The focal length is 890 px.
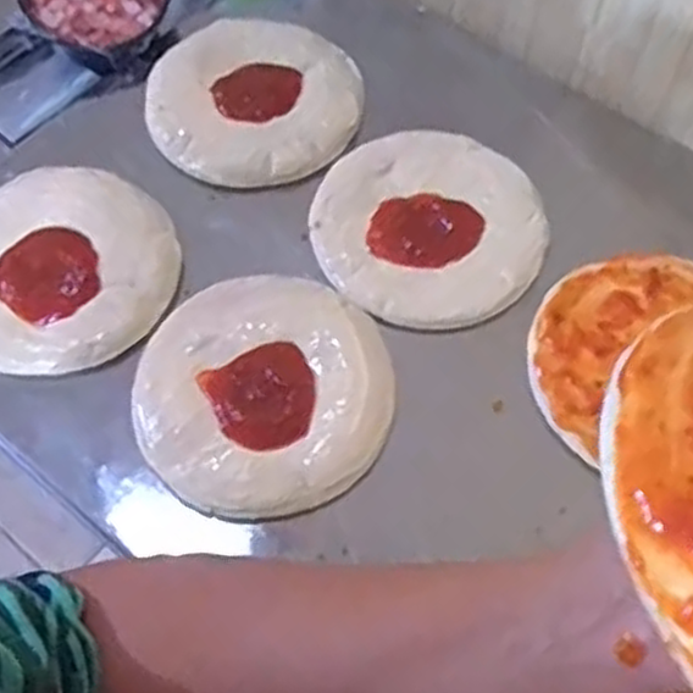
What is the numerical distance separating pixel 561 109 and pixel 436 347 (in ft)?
0.999

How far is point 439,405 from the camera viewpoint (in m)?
0.864

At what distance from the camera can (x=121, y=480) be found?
69.2cm

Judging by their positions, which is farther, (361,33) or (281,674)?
(361,33)

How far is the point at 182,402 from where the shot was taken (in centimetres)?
70.2

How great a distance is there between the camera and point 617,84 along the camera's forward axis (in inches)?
33.71

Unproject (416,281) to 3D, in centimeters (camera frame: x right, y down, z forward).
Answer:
(6.1, -5.7, 76.8)

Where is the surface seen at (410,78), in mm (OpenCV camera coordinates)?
(72, -302, 989)

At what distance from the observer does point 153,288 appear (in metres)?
0.755

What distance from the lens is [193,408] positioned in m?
0.699

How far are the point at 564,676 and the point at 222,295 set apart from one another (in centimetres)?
50.7

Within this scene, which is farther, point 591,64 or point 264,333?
point 591,64

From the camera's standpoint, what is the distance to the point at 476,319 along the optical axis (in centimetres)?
75.5

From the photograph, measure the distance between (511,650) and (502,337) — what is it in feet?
1.795

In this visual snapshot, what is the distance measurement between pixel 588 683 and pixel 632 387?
0.344 feet

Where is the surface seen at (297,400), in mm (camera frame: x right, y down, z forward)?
(-38, 42, 699)

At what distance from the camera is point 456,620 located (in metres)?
0.330

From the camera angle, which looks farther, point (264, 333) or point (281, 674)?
point (264, 333)

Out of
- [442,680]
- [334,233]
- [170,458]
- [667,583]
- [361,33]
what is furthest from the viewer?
[361,33]

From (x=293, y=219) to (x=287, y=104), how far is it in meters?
0.138

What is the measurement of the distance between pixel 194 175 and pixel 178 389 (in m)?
0.228

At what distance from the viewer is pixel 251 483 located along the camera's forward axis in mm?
664

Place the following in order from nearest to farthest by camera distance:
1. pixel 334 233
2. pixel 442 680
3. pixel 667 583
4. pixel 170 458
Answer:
pixel 667 583
pixel 442 680
pixel 170 458
pixel 334 233
